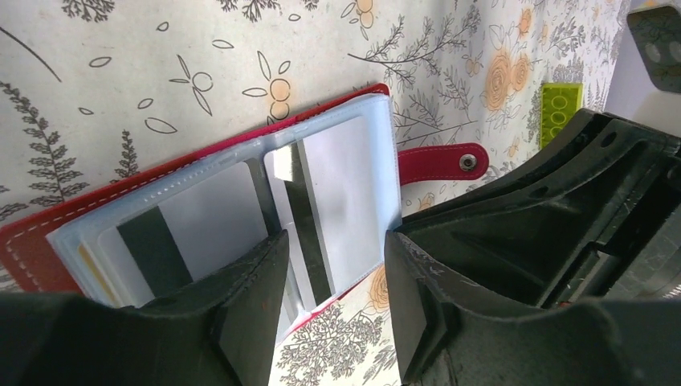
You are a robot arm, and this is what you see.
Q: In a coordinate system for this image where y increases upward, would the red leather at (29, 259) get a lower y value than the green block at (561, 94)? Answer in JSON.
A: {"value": "yes"}
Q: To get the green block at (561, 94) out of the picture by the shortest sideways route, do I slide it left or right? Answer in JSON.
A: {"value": "right"}
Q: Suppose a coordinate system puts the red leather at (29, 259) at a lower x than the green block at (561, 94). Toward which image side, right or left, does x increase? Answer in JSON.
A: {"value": "right"}
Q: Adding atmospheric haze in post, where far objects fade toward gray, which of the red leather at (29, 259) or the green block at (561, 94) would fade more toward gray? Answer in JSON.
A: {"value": "the green block"}
